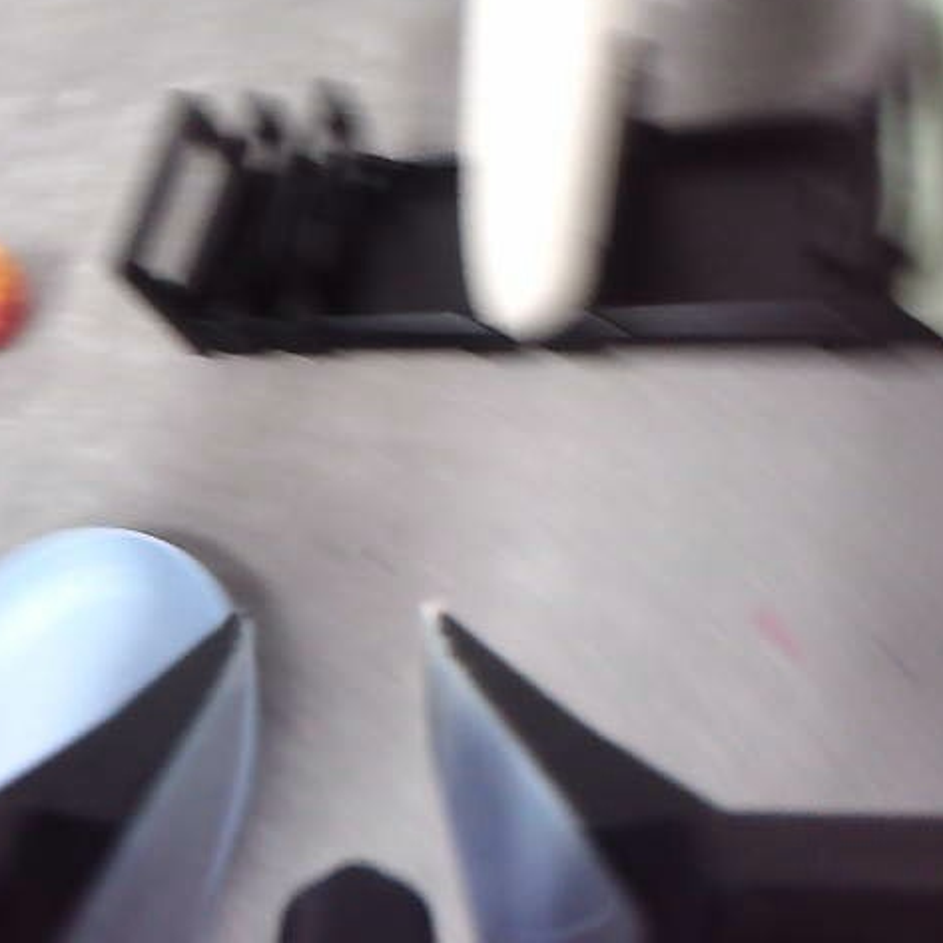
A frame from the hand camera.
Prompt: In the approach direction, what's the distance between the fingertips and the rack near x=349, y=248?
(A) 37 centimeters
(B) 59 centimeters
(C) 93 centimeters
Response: (A)

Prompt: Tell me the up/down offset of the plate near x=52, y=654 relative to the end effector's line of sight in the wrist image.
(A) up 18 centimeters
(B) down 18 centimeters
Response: (B)

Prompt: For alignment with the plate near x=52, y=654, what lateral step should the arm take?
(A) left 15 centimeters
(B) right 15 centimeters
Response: (A)

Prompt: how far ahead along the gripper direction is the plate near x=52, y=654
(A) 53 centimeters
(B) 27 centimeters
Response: (B)

